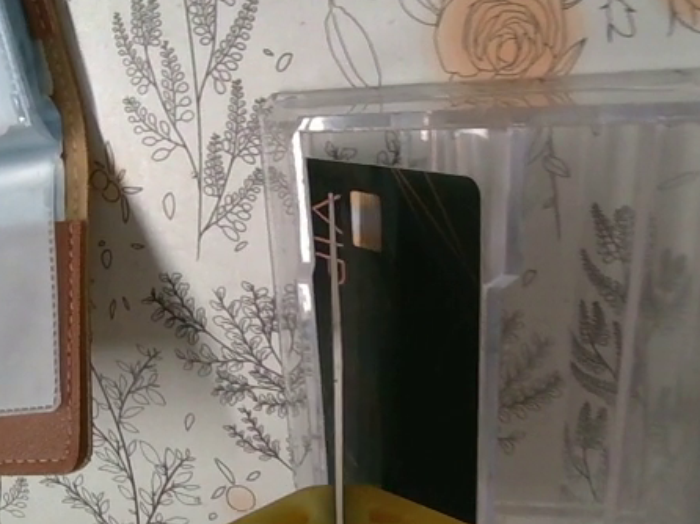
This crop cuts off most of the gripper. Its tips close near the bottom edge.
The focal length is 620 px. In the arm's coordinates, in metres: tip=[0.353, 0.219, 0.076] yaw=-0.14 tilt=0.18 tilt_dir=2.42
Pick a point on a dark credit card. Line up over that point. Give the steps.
Dark credit card: at (402, 363)
Where the gripper would land: (356, 417)
Offset right in the picture ≈ 0.009 m
Offset up in the picture ≈ 0.011 m
Picture right, in the arm's axes = (cos(yaw), sin(yaw)) = (cos(-0.14), sin(-0.14)) = (0.990, -0.140)
Picture up, in the arm's axes = (-sin(yaw), cos(yaw)) = (0.140, 0.990)
Move = offset right × picture right + offset up × picture up = 0.009 × (0.990, -0.140) + 0.011 × (0.140, 0.990) = (0.010, 0.010) m
Goal = tip + move = (0.353, 0.219) + (0.010, 0.010) = (0.363, 0.229) m
Length of the move = √(0.010² + 0.010²) = 0.014 m
Already lined up (within 0.02 m)? 0.014 < 0.02, so yes
